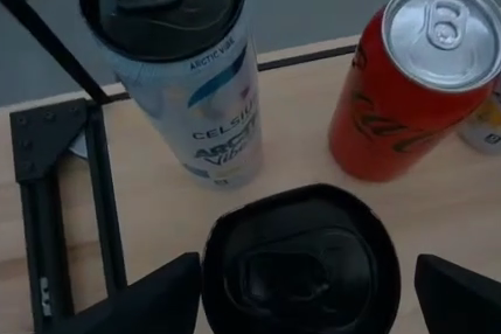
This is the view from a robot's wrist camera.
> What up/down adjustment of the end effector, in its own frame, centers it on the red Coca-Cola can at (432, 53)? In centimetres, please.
Shift 6.3 centimetres up.
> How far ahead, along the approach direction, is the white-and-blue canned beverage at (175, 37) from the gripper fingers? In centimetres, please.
Close to 3.4 centimetres.
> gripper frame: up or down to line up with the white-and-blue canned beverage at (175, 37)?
It's up in the gripper's frame.
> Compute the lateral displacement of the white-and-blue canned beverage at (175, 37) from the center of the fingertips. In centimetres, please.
Estimate: 4.4 centimetres to the left.
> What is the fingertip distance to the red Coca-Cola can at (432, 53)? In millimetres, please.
I estimate 107 millimetres.
